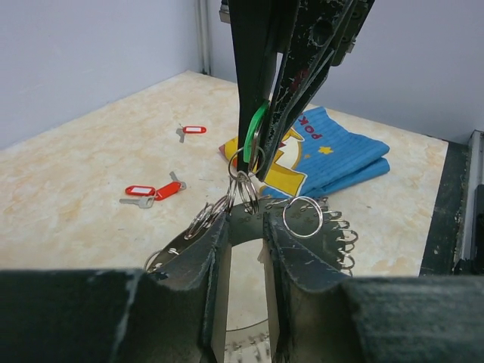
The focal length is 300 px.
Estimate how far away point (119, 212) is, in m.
0.432
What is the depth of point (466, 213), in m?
0.439
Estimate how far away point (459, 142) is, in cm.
65.2
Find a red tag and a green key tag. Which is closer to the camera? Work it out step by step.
Red tag: pixel (170, 189), depth ~ 46.5 cm
Green key tag: pixel (259, 113), depth ~ 13.6 cm
Depths: 13.6 < 46.5
Closer: green key tag
